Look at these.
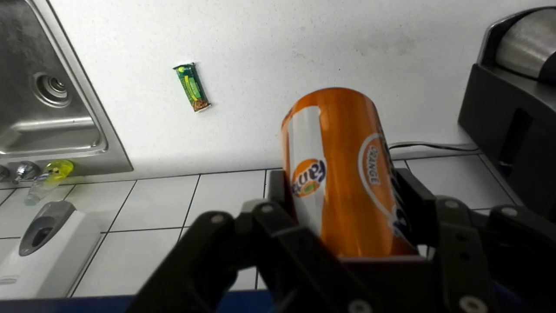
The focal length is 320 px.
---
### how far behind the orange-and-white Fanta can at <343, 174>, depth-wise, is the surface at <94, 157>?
31.2 inches

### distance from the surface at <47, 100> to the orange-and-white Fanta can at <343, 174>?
44.0 inches

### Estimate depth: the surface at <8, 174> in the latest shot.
37.3 inches

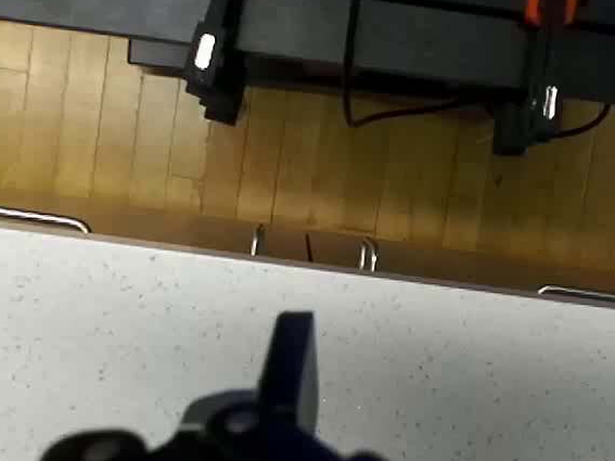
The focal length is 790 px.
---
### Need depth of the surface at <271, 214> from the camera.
54.7 inches

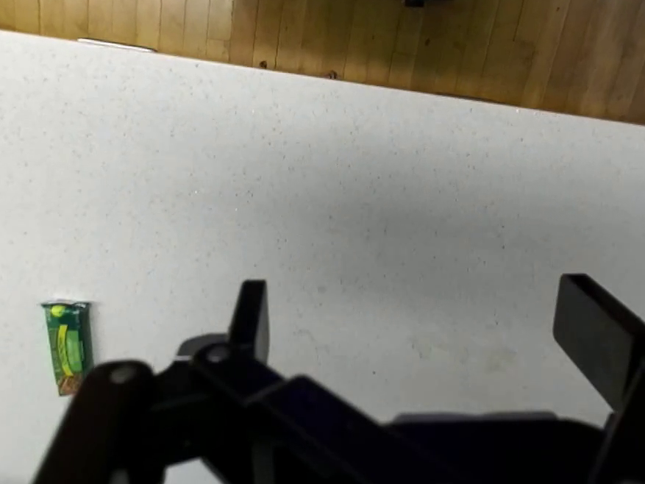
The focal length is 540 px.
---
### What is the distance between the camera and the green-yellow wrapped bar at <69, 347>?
23.8 inches

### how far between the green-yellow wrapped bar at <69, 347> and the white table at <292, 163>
12.9 inches

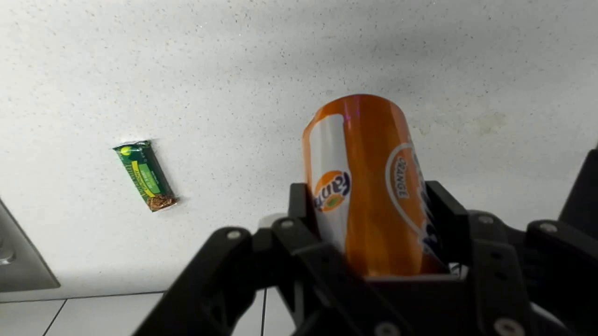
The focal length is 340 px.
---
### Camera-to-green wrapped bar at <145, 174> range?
19.7 inches

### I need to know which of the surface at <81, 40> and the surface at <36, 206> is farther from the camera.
The surface at <36, 206>

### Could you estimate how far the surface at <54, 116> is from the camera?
18.6 inches

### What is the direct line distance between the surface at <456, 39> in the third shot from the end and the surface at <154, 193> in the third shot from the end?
37.8 inches

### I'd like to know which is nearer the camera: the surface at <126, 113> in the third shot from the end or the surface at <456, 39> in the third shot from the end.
The surface at <456, 39> in the third shot from the end

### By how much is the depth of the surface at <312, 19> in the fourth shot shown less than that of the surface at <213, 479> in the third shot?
11.9 inches

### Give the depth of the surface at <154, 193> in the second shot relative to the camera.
54.4 inches

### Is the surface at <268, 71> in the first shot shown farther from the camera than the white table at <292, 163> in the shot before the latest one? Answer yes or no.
Yes

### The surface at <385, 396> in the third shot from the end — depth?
18.7 inches

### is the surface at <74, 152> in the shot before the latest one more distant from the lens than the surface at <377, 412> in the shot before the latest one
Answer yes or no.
No

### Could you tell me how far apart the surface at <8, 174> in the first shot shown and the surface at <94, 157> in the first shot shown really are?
10.7 inches

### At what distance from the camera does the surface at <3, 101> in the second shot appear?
53.7 inches

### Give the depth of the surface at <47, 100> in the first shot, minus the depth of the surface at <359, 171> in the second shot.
-16.6 inches

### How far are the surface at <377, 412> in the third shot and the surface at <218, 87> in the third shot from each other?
17.2 inches

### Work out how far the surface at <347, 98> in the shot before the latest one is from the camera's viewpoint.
21.8 inches

